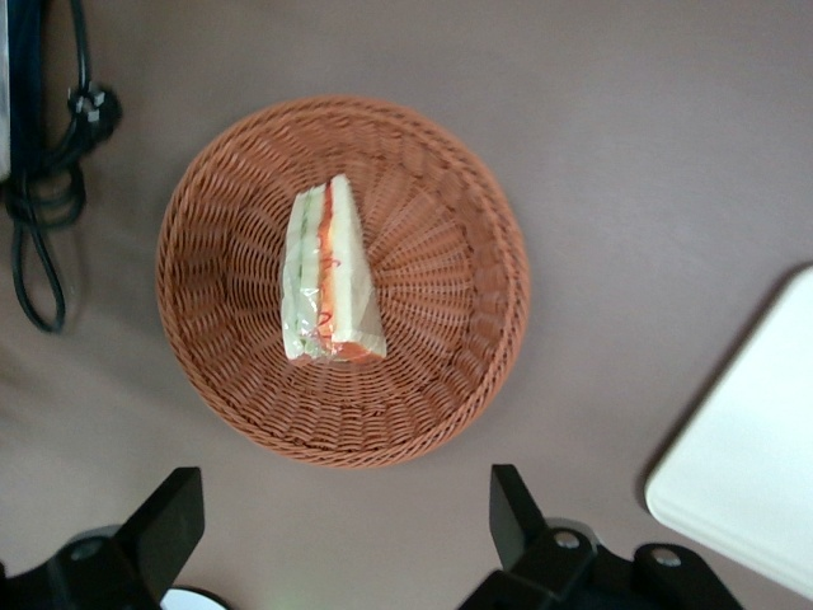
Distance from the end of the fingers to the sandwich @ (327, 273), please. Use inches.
7.5

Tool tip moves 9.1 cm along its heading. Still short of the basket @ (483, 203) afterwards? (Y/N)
Y

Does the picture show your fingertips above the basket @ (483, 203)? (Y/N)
N

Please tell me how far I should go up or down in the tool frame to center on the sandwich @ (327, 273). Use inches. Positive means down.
-1.9

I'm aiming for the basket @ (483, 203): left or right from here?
right

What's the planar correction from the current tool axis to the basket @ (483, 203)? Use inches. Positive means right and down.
[2.6, -3.8]

